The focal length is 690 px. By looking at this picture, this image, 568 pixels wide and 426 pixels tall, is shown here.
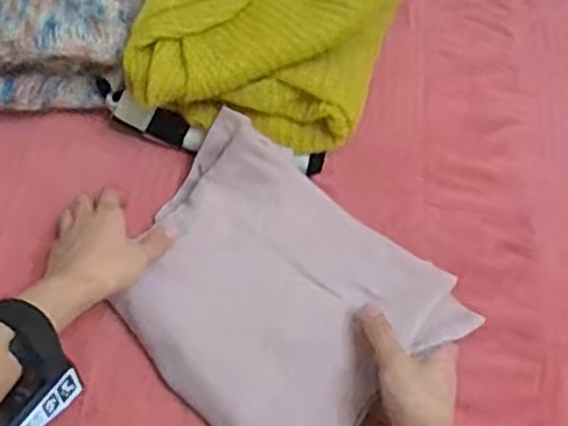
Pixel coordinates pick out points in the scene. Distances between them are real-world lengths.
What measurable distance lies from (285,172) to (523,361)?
0.255 metres

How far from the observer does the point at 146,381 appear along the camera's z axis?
0.553m

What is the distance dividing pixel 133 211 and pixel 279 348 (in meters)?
0.190

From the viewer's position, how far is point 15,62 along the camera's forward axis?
0.577 metres

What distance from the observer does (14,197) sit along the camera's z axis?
0.617 meters

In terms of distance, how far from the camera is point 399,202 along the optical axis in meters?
0.674

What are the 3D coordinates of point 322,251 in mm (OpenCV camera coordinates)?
(30, 32, 600)

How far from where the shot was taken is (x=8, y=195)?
2.028 feet

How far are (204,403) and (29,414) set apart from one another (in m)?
0.153

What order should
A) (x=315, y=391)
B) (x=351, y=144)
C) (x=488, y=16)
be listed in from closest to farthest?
1. (x=315, y=391)
2. (x=351, y=144)
3. (x=488, y=16)

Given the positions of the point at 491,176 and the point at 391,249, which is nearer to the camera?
the point at 391,249

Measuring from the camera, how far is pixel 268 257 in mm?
588

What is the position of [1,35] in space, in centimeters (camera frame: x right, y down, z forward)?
(-24.9, -15.6, 57.3)

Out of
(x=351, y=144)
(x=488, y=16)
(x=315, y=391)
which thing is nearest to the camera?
(x=315, y=391)

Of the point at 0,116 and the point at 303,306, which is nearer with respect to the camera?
the point at 303,306

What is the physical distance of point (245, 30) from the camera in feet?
1.903

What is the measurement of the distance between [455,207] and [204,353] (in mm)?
280

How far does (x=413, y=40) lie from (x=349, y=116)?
181 millimetres

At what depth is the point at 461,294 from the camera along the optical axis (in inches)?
25.32

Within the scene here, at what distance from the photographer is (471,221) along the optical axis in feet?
2.207

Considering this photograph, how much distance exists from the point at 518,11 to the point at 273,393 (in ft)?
1.661

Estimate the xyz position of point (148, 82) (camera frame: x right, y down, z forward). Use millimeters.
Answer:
(-114, -109, 561)

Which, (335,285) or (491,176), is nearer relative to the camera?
(335,285)
